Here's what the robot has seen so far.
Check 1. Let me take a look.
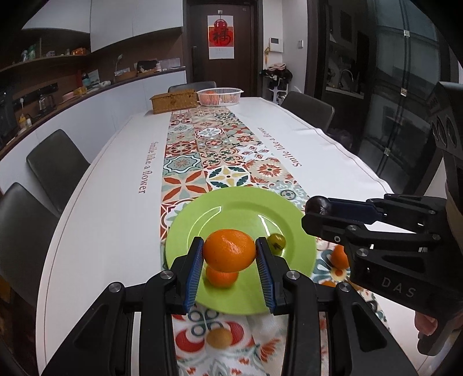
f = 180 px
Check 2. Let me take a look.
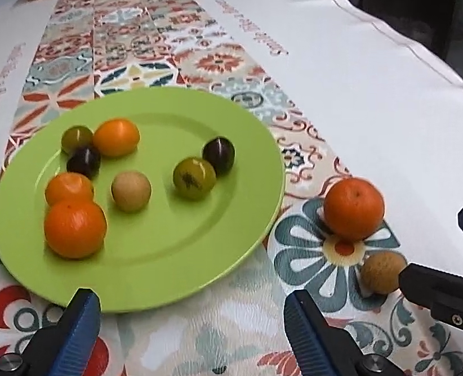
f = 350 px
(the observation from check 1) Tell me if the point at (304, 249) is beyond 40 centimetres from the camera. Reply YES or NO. NO.
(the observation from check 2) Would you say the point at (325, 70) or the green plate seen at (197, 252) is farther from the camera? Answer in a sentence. The point at (325, 70) is further away.
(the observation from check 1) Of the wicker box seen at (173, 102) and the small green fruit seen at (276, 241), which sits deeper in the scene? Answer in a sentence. The farther one is the wicker box.
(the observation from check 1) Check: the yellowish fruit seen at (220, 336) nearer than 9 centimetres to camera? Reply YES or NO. NO.
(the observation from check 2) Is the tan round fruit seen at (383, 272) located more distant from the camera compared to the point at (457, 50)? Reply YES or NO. NO.
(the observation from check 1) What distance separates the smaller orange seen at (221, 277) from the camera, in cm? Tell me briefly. Somewhere near 19.0 centimetres.
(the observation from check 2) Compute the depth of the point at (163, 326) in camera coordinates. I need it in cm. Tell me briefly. 18.2 centimetres.
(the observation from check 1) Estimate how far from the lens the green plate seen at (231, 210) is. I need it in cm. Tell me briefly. Approximately 30.5 centimetres.
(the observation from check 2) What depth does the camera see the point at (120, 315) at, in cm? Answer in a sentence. It's 18.6 centimetres away.
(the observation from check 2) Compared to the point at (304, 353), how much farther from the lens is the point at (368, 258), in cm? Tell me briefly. 10.2 centimetres more distance.
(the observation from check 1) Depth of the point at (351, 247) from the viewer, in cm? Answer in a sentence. The point at (351, 247) sits about 8.5 centimetres away.
